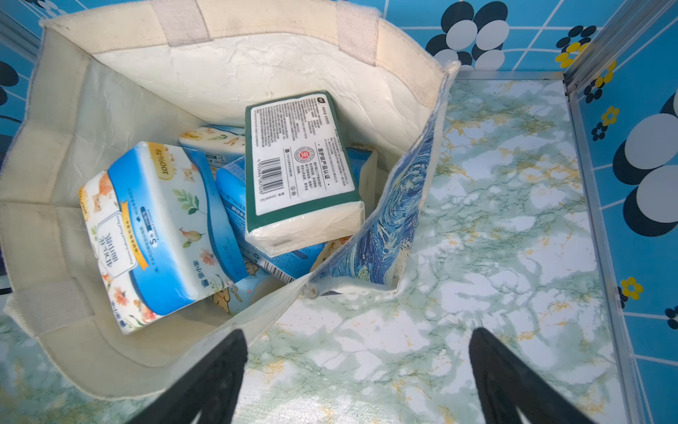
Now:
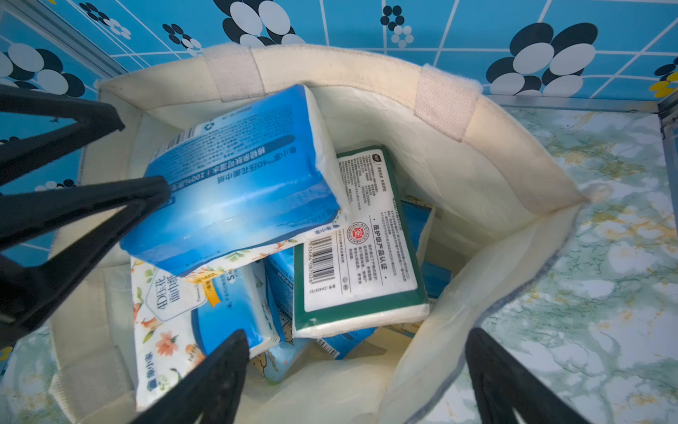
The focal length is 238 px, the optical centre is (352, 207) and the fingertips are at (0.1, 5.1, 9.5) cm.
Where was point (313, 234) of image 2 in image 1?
[262, 156]
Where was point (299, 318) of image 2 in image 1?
[251, 221]
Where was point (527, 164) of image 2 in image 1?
[416, 65]
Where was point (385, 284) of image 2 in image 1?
[328, 189]
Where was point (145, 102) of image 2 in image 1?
[92, 45]
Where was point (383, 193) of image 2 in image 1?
[327, 125]
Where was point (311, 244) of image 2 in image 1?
[260, 164]
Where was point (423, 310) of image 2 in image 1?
[360, 205]
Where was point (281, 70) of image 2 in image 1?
[223, 15]
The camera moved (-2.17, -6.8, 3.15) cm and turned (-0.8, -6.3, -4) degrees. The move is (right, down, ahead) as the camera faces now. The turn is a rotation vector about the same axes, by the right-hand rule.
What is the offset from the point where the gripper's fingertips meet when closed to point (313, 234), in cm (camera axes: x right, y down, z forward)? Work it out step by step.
Match in image 1: (262, 156)
Lens distortion: small
With the camera's turn undone = (262, 156) rotated by (0.8, 6.3, 4) degrees = (294, 149)
Disparity in y = 149 - 234 = -85 px
Pixels from centre = 149 - 207 = -58 px
Depth = (focal length × move down - pixels from centre × move ahead) / disparity = (238 × (-6.8) - (-58) × 3.15) / (-85) = (-1618.4 - (-182.7)) / (-85) = -1435.7 / (-85) = 16.9 cm
Right of the camera = (x - centre x) × depth / focal length = (313 - 352) × 16.9 / 238 = -2.8 cm
Down from the camera = (y - centre y) × depth / focal length = (234 - 207) × 16.9 / 238 = 1.9 cm
From the fingertips = (right, down, depth) - fingertips = (-2.8, 1.9, 16.9) - (0.1, 5.1, 9.5) = (-2.9, -3.2, 7.4) cm
Between the fingers? no
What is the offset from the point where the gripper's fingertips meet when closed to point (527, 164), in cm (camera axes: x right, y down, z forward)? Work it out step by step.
Match in image 1: (416, 65)
Lens distortion: small, but non-square pixels can throw off triangulation
Depth ≈ 12.1 cm
Right of the camera ≈ 8.9 cm
Down from the camera ≈ -2.0 cm
From the fingertips = (right, down, depth) - fingertips = (8.9, -2.0, 12.1) - (0.1, 5.1, 9.5) = (8.8, -7.1, 2.6) cm
Between the fingers? no
